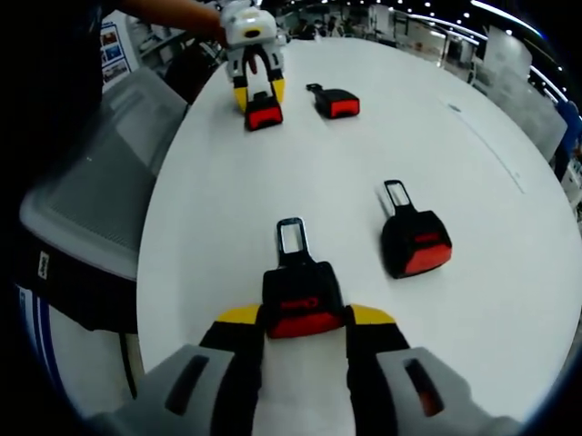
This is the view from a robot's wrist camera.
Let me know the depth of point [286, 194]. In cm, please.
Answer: About 18 centimetres from the camera.
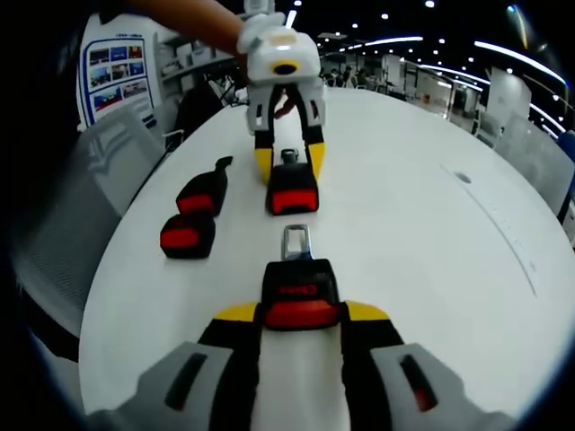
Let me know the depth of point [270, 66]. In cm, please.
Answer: About 14 centimetres from the camera.
